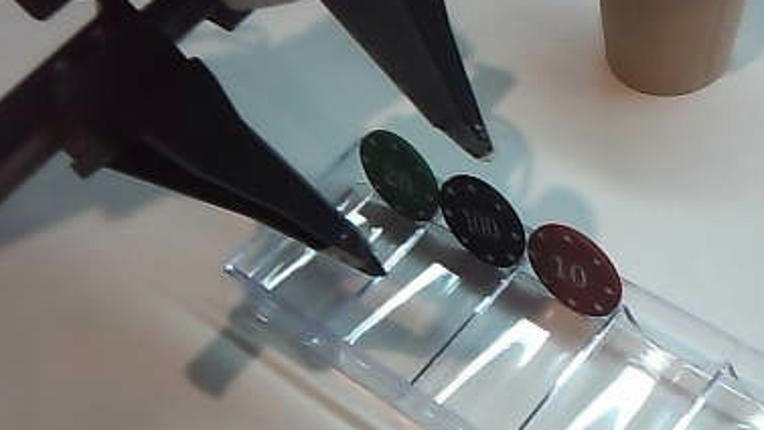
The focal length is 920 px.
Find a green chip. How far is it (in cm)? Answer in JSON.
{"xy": [404, 179], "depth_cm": 34.3}
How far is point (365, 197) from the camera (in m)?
0.371
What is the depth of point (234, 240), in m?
0.368
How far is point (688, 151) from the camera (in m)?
0.366
